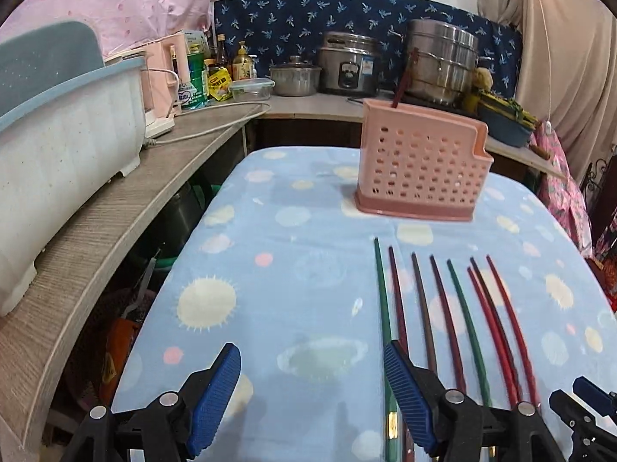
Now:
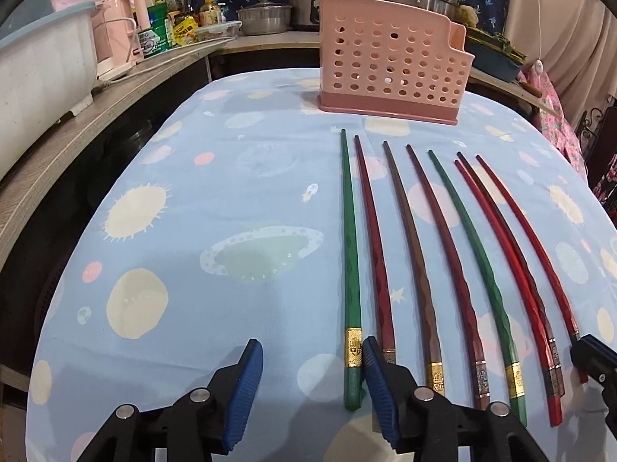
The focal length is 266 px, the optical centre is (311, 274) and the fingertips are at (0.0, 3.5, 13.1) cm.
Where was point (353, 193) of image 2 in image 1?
[388, 307]
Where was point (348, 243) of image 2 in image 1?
[385, 350]
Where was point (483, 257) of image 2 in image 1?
[479, 358]
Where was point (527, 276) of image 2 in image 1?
[512, 368]
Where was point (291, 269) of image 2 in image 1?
[346, 373]
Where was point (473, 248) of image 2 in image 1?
[473, 351]
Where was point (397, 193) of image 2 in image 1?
[421, 305]
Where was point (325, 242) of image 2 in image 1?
[369, 351]
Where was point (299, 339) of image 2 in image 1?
[352, 423]
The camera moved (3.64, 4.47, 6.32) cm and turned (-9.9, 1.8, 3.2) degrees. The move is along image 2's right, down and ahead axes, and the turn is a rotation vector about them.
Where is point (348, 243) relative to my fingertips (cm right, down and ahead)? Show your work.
Same point in image 1: (385, 350)
Lens distortion: too large to triangulate
Depth by eye ≈ 16.0 cm
Right of the camera = (x − centre x) × depth ÷ focal length = (348 − 311) × 16.0 ÷ 266 = 2.2 cm
Down from the camera = (y − centre y) × depth ÷ focal length = (243 − 274) × 16.0 ÷ 266 = -1.9 cm
From the fingertips = (right, down, depth) − fingertips = (2.2, -1.9, 16.0) − (0.0, 3.5, 13.1) = (2.2, -5.4, 2.9) cm
Between the fingers? no
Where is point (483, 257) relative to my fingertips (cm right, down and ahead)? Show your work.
Same point in image 1: (479, 358)
Lens distortion: too large to triangulate
Depth by eye ≈ 15.3 cm
Right of the camera ≈ 11.7 cm
Down from the camera ≈ -1.1 cm
From the fingertips = (right, down, depth) − fingertips = (11.7, -1.1, 15.3) − (0.0, 3.5, 13.1) = (11.7, -4.6, 2.2) cm
Between the fingers? no
